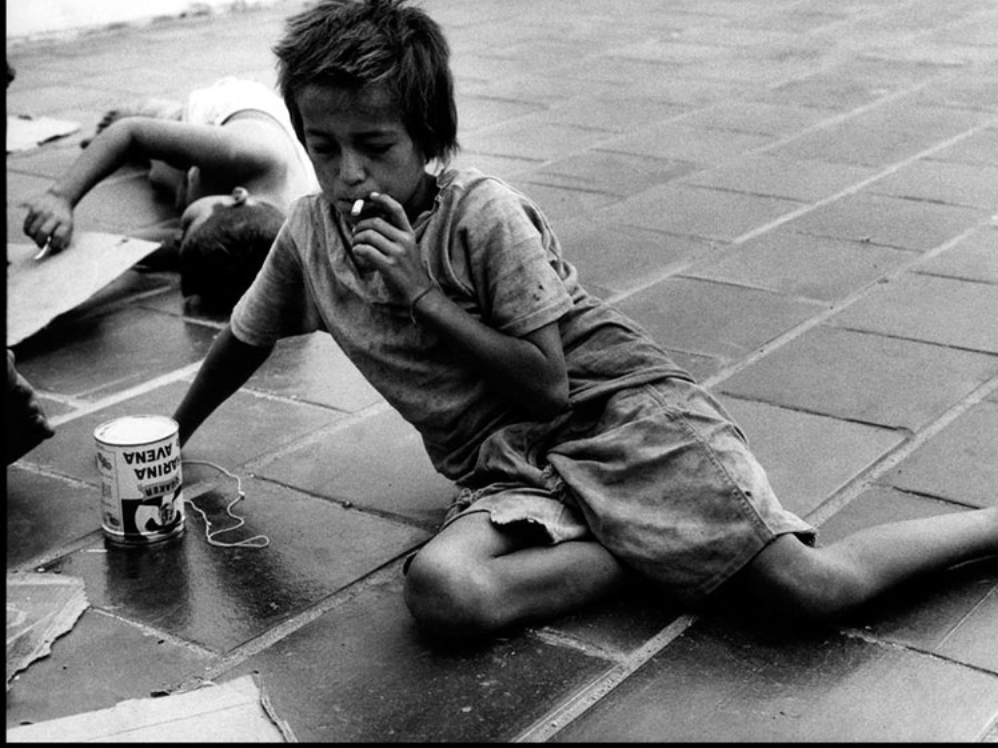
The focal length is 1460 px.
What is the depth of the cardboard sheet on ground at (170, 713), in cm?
193.7
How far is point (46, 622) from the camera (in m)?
2.271
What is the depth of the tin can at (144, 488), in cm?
245.1
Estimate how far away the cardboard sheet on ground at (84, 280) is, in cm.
368.2
